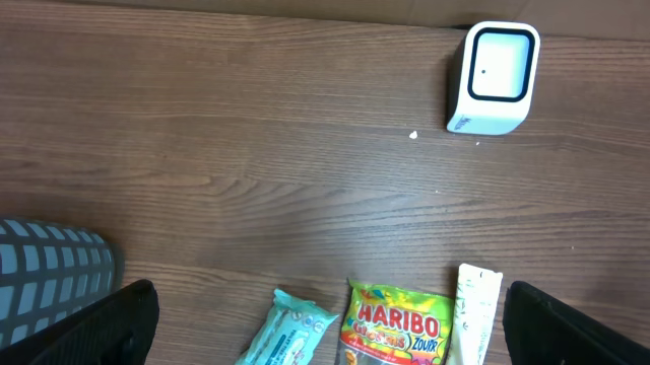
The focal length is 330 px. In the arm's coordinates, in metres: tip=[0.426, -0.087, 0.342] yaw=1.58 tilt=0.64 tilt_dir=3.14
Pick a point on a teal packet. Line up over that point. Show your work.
Teal packet: at (299, 320)
Spot straight below the gripper: (321, 257)
Offset right in the picture: about -0.027 m
Offset up in the picture: about -0.074 m
Picture right, in the arm's axes = (cos(yaw), sin(yaw)) = (cos(1.58), sin(1.58)) = (-0.009, 1.000)
Picture up, in the arm's axes = (-sin(yaw), cos(yaw)) = (-1.000, -0.009)
Move = offset right * picture right + offset up * picture up = -0.027 * (-0.009, 1.000) + (-0.074) * (-1.000, -0.009) = (0.074, -0.026) m
New position = tip + move = (0.426, -0.087) + (0.074, -0.026) = (0.500, -0.113) m
Distance to move = sqrt(0.074^2 + (-0.026)^2) = 0.078 m
Already lined up (within 0.02 m)? 0.078 >= 0.02, so no
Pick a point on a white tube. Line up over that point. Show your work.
White tube: at (479, 280)
Spot straight below the gripper: (321, 257)
Offset right in the picture: about 0.194 m
Offset up in the picture: about -0.025 m
Picture right, in the arm's axes = (cos(yaw), sin(yaw)) = (cos(1.58), sin(1.58)) = (-0.009, 1.000)
Picture up, in the arm's axes = (-sin(yaw), cos(yaw)) = (-1.000, -0.009)
Move = offset right * picture right + offset up * picture up = 0.194 * (-0.009, 1.000) + (-0.025) * (-1.000, -0.009) = (0.023, 0.194) m
New position = tip + move = (0.426, -0.087) + (0.023, 0.194) = (0.449, 0.107) m
Distance to move = sqrt(0.023^2 + 0.194^2) = 0.195 m
Already lined up (within 0.02 m)? 0.195 >= 0.02, so no
